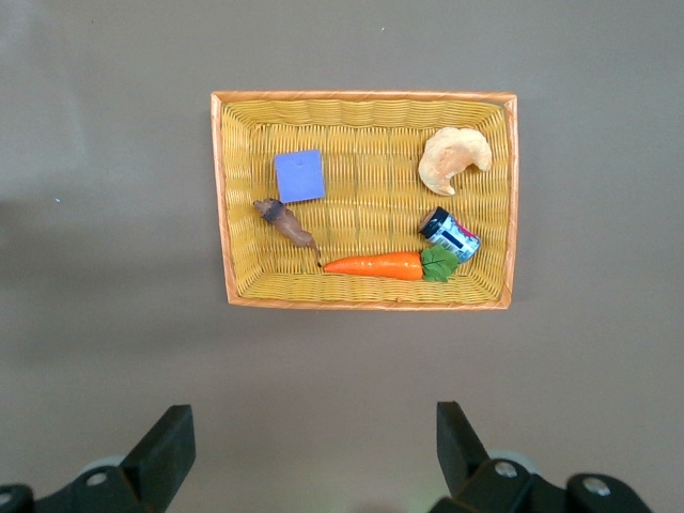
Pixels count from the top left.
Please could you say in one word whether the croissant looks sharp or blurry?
Sharp
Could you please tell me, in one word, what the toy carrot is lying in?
Basket
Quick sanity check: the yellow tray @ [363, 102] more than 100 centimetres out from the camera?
no
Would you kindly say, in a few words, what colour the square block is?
Blue
